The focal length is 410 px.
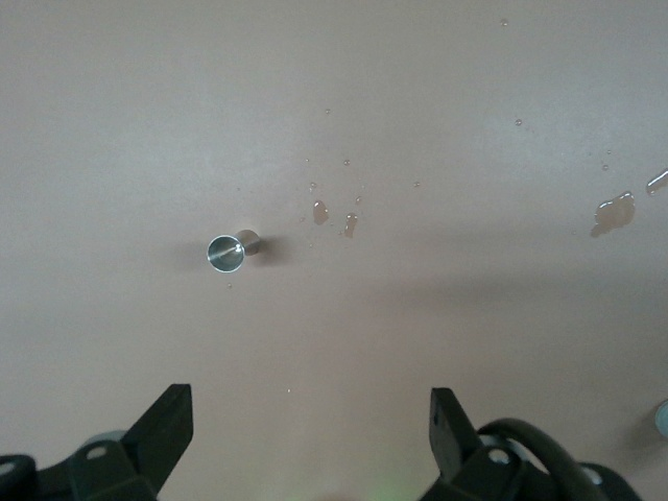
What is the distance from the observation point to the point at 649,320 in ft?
2.132

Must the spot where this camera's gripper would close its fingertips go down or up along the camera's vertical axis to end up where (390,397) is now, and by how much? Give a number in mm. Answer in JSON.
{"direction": "down", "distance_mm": 175}

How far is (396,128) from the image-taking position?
60.6 cm

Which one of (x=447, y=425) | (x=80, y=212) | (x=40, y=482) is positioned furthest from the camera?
(x=80, y=212)

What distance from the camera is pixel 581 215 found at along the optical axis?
625mm

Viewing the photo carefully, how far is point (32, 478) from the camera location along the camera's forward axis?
99 mm

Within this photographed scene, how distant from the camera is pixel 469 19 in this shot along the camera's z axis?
581 mm

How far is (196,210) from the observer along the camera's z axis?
0.628 meters

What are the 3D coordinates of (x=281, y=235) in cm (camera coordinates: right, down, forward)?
(-8.7, -3.1, 63.3)

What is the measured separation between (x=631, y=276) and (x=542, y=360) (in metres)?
0.194

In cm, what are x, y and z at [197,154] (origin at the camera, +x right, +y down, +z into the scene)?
(-21.2, -15.2, 61.4)

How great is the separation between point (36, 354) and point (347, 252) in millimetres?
545

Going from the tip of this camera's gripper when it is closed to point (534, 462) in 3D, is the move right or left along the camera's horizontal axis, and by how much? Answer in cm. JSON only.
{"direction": "right", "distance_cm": 7.6}

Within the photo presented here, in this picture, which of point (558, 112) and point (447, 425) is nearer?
point (447, 425)

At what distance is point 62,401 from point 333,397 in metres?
0.461

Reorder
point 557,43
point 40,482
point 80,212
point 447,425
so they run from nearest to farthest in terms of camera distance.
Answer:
point 40,482, point 447,425, point 557,43, point 80,212

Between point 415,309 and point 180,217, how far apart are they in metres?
0.400

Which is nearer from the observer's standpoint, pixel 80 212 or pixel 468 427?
pixel 468 427

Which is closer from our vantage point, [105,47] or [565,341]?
[105,47]

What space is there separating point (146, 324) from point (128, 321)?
29 millimetres

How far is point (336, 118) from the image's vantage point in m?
0.604

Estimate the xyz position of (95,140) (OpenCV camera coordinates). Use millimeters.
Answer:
(-369, -175, 612)

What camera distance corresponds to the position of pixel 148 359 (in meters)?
0.667

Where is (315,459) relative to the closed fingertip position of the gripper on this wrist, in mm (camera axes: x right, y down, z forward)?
(-27, 290, 529)

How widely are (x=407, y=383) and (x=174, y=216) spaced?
18.18 inches

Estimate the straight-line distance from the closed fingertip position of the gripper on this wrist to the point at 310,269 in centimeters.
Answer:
47.9

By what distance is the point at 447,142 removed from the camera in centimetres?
60.8
